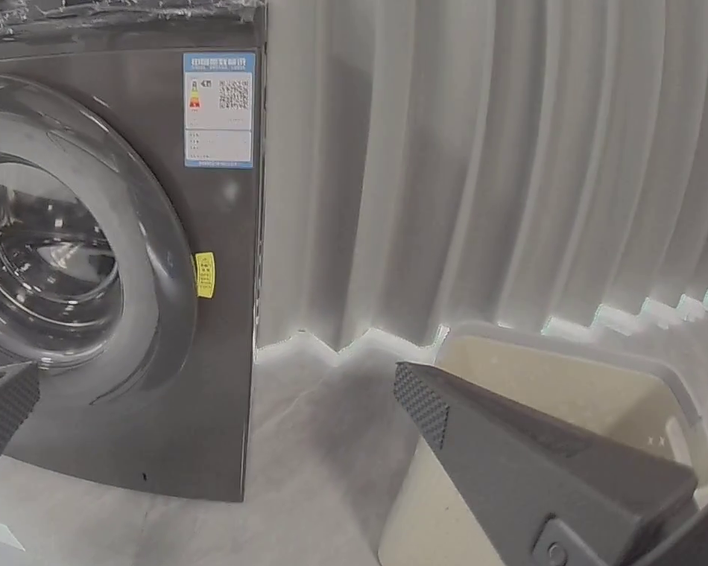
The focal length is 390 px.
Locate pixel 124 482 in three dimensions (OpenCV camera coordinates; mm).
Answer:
(-357, 372, 584)

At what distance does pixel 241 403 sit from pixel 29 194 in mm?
391

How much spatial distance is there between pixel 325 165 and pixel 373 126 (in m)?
0.141

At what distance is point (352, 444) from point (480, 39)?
0.857 meters

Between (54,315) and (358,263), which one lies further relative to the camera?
(358,263)

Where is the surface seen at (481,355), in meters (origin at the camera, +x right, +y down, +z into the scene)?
(0.199, 0.115, 0.636)

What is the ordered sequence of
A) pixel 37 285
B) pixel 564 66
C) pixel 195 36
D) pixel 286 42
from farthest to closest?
pixel 564 66
pixel 286 42
pixel 37 285
pixel 195 36

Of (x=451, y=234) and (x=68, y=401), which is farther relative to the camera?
(x=451, y=234)

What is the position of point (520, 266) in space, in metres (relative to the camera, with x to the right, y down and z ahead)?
(0.431, -0.028, 1.034)

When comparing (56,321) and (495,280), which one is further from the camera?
(495,280)

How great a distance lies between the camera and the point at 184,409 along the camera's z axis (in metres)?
0.498

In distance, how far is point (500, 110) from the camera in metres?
0.835

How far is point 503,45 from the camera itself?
2.478 feet

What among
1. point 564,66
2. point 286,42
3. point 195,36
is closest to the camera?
point 195,36

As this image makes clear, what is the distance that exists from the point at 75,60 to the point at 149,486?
669mm

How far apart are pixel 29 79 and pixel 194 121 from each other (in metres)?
0.183

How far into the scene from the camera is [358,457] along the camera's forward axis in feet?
2.608

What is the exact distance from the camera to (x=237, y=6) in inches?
10.21

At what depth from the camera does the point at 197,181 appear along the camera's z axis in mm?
345

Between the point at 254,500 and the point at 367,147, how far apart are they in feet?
2.300

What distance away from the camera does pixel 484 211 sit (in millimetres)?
949

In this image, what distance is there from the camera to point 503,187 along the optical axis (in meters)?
0.928

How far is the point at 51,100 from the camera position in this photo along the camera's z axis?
266mm
